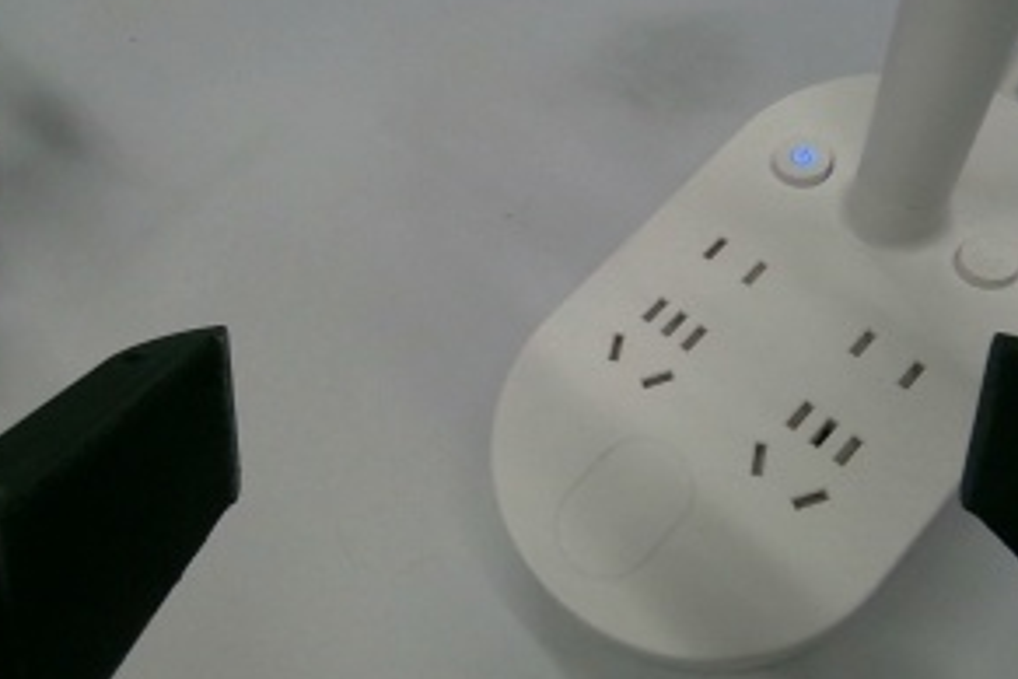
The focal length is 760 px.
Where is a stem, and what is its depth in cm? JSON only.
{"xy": [974, 33], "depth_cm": 13.4}
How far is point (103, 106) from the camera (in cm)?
34.3
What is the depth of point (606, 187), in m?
0.26
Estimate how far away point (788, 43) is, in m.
0.27
